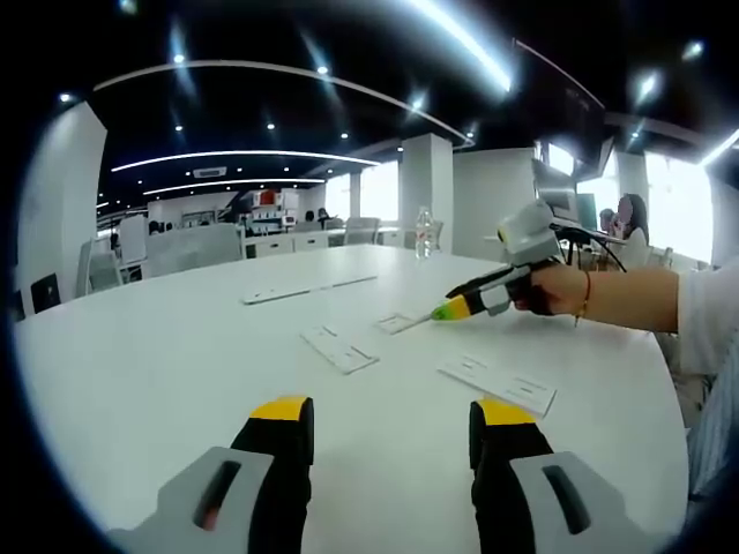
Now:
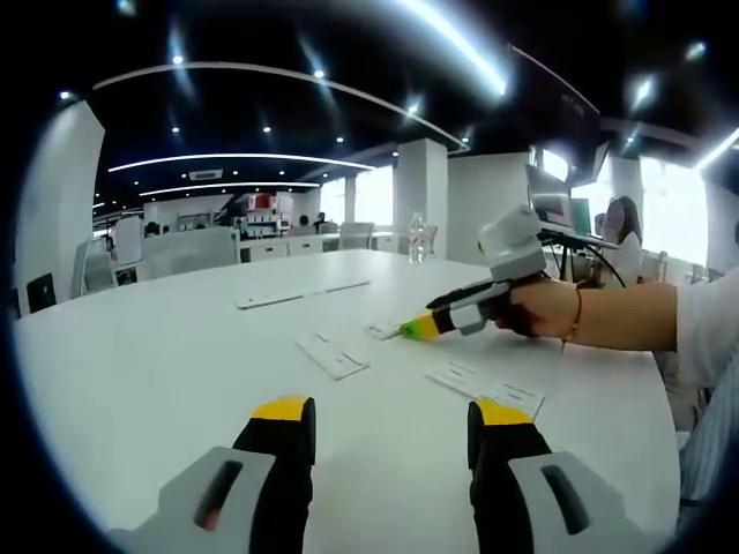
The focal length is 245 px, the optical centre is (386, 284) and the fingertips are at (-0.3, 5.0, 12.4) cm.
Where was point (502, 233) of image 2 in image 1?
[522, 223]
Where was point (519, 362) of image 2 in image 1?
[529, 353]
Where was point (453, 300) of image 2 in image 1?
[475, 286]
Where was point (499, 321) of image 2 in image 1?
[520, 303]
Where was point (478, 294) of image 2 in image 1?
[501, 278]
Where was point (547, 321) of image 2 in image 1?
[562, 300]
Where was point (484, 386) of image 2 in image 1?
[494, 380]
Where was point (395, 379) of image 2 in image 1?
[405, 372]
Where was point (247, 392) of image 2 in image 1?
[253, 389]
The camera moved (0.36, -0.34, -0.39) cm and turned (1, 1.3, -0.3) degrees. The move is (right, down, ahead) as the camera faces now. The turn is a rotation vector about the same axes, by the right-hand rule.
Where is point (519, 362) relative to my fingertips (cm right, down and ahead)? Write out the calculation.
In image 1: (529, 353)
Lens distortion: too large to triangulate
Depth ≈ 22.7 cm
Right of the camera ≈ 14.3 cm
Down from the camera ≈ 8.5 cm
From the fingertips = (right, down, depth) − fingertips = (14.3, 8.5, 22.7) − (-0.3, 5.0, 12.4) = (14.6, 3.5, 10.3) cm
Between the fingers? no
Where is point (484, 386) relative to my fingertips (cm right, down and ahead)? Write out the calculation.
In image 1: (494, 380)
Lens distortion: too large to triangulate
Depth ≈ 19.4 cm
Right of the camera ≈ 8.8 cm
Down from the camera ≈ 9.2 cm
From the fingertips = (right, down, depth) − fingertips = (8.8, 9.2, 19.4) − (-0.3, 5.0, 12.4) = (9.1, 4.2, 7.0) cm
Between the fingers? no
